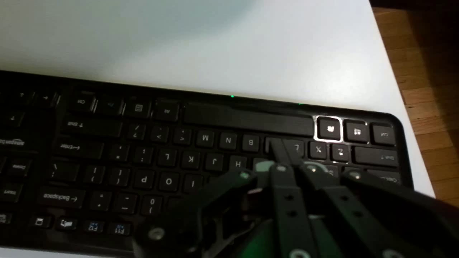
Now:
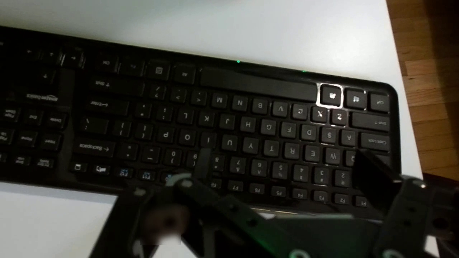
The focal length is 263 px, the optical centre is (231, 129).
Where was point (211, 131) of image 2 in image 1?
[196, 174]
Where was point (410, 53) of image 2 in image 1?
[406, 82]
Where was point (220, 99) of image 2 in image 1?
[206, 137]
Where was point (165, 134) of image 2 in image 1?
[144, 179]
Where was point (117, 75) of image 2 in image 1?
[92, 114]
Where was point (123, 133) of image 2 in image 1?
[95, 179]
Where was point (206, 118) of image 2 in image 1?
[191, 159]
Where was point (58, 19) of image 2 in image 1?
[34, 58]
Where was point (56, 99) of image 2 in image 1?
[23, 143]
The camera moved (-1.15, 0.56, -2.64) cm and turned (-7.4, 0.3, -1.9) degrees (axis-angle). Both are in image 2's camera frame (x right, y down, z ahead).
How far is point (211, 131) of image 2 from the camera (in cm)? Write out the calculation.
In image 1: (196, 174)
Lens distortion: small
With the camera's turn undone = (196, 174) rotated by (7.4, -0.3, 1.9) degrees = (194, 138)
Parallax in x = 194 - 211 = -17 px
Pixels from centre = 194 - 231 = -37 px
Depth = (focal length · move right - pixels from centre · move ahead) / parallax = (263 · (-1.15) - (-37) · (-2.64)) / (-17) = (-302.45 - 97.68) / (-17) = -400.13 / (-17) = 23.5 cm
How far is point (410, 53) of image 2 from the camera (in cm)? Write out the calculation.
In image 1: (406, 82)
Lens distortion: small
With the camera's turn undone = (406, 82) rotated by (7.4, -0.3, 1.9) degrees = (411, 52)
Parallax in x = 411 - 410 = 1 px, too small to triangulate
Depth ≈ 108.8 cm
